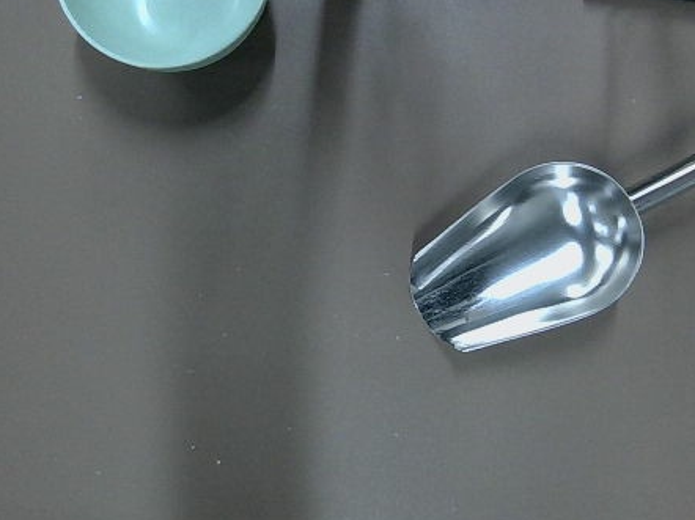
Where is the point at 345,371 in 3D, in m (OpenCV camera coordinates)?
(-0.001, 0.074, 0.482)

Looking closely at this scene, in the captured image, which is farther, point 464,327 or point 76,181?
point 76,181

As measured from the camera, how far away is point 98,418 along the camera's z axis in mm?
488

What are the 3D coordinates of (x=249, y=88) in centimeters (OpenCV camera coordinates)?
(-6.6, -11.6, 49.3)

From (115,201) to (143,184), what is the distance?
0.02 m

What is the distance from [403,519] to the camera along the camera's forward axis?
0.48m

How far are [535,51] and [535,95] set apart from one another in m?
0.03

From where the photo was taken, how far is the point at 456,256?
0.46 metres

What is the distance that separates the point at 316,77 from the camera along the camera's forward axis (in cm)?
49.1

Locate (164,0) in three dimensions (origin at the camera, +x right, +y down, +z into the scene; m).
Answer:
(-0.123, -0.174, 0.489)

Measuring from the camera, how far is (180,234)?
0.49 meters

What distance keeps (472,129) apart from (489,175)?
3.3cm

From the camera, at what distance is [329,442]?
0.48m

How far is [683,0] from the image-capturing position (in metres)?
0.48

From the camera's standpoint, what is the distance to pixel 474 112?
19.10 inches

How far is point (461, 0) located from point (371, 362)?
0.25 meters

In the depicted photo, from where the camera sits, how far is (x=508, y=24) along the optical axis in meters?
0.49

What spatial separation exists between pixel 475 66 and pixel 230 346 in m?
0.25

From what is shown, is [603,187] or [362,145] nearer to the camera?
[603,187]

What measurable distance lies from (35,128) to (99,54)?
2.61 inches

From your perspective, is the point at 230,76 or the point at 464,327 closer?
the point at 464,327
